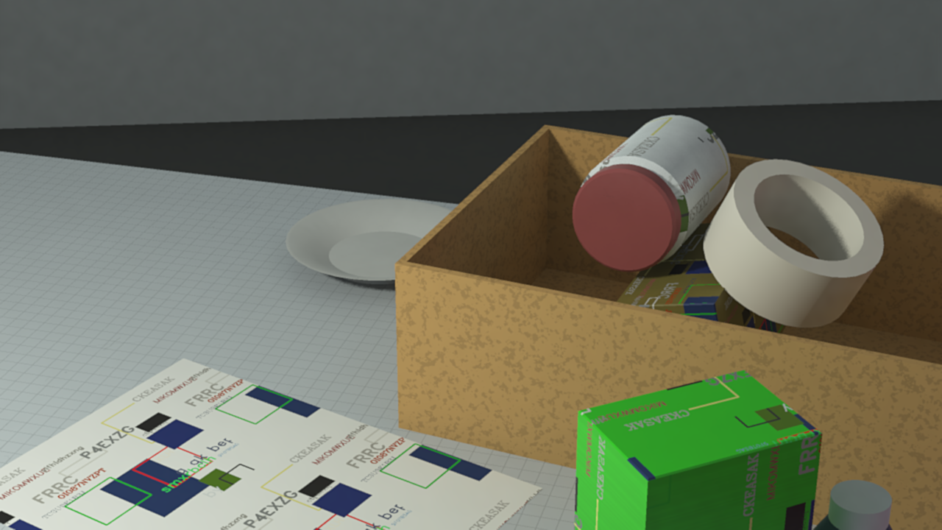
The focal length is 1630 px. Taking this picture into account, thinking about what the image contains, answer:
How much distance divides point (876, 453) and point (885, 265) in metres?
0.258

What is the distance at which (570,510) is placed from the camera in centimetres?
98.7

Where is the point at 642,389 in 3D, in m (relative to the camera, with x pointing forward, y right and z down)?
(0.983, 0.103, 0.075)

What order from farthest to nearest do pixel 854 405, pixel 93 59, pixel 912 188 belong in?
pixel 93 59, pixel 912 188, pixel 854 405

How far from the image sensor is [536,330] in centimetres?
99.6

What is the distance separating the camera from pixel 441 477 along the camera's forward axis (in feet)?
3.342

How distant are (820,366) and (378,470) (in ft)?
0.932

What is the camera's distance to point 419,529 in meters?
0.969

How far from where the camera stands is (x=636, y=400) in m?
0.791

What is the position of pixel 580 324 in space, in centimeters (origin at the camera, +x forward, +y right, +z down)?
(98.2, 6.6, 3.6)

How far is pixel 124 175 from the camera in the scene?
145.2cm

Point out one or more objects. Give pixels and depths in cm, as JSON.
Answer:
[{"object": "plate", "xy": [362, 237], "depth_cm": 132.6}]

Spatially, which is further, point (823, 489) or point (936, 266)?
point (936, 266)

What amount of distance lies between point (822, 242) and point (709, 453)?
0.370 metres

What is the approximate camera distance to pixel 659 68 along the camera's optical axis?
141.18 inches

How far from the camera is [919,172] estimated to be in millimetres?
3298

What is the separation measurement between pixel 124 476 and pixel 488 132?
252.4 cm

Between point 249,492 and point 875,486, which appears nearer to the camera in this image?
point 875,486
